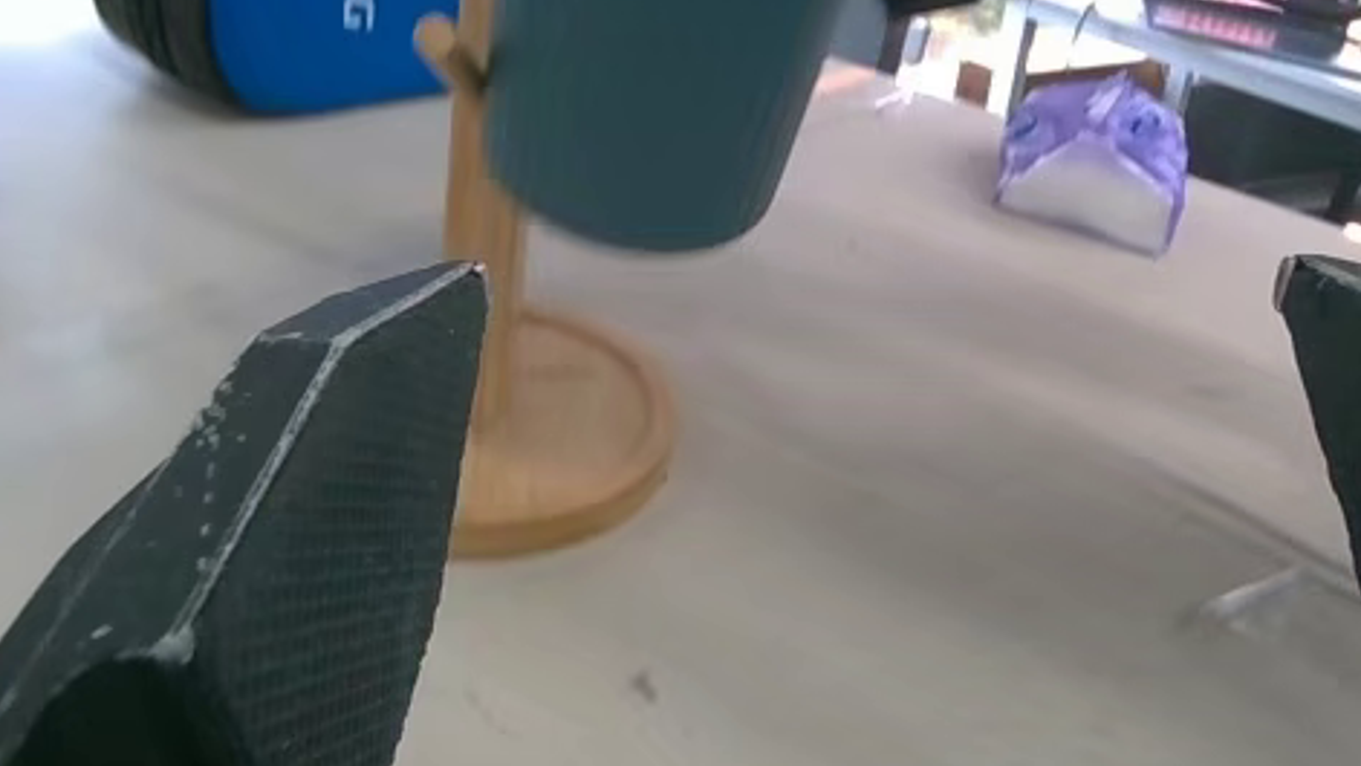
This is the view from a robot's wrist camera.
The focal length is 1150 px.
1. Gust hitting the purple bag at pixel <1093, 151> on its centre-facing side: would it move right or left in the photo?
right
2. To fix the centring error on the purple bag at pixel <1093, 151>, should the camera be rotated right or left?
right
